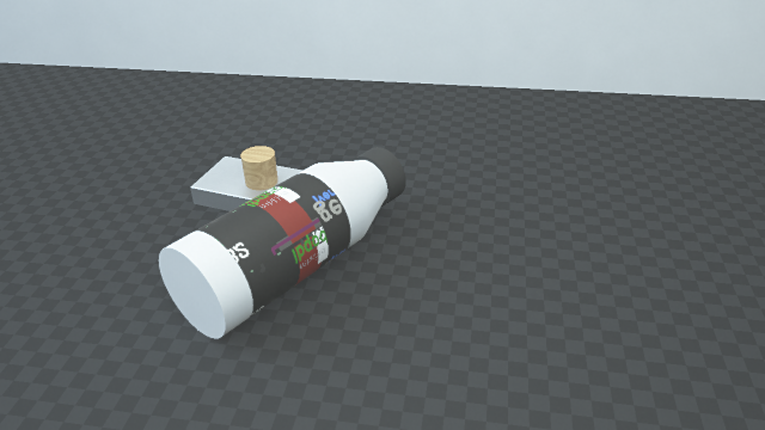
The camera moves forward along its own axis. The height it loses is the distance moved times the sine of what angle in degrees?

35°

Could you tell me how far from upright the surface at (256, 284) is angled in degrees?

12°

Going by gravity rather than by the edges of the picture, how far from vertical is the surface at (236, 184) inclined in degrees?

90°

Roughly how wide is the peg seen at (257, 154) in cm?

2 centimeters

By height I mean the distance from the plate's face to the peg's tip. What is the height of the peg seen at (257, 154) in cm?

2 centimeters

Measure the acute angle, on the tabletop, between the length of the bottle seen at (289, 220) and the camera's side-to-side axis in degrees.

50°

